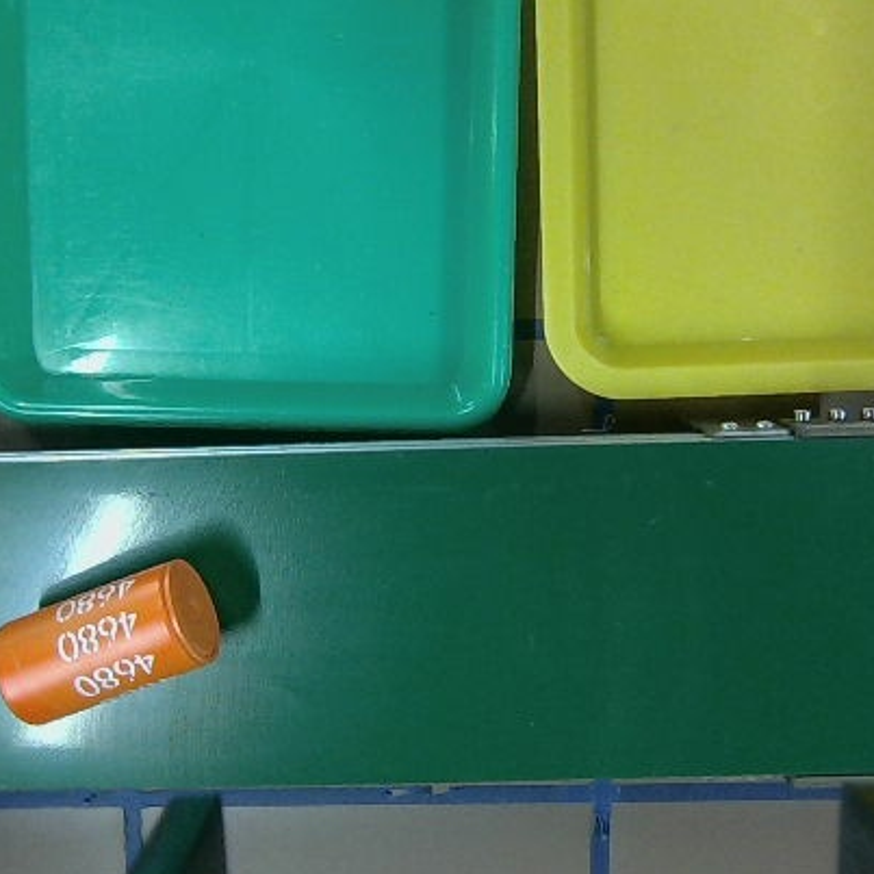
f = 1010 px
The side-to-side move that centers the gripper on the orange cylinder is 0.136 m left.
The approach depth from the fingertips to the orange cylinder is about 0.244 m.
